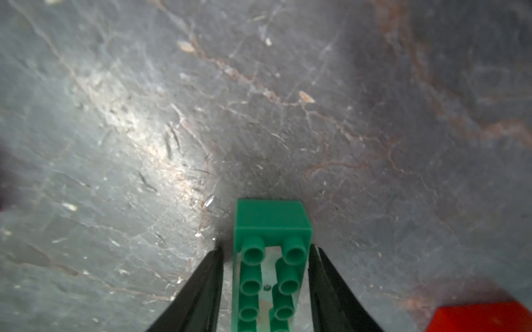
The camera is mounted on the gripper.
Query: Approach-axis distance from fingertips to the red brick at column 478, row 317, please. (in mm) Answer in a sentence.
Result: Looking down the gripper's axis, the fingertips are behind the red brick at column 478, row 317 by 7 mm.
Query: Distance, please: fingertips to the green brick at column 270, row 259. (in mm) Answer in a sentence.
Result: The green brick at column 270, row 259 lies roughly 19 mm from the fingertips.
Query: How far should the hand move laterally to line up with the red brick at column 478, row 317? (in mm) Answer in a sentence.
Result: The sideways correction needed to align the end effector with the red brick at column 478, row 317 is 146 mm right.
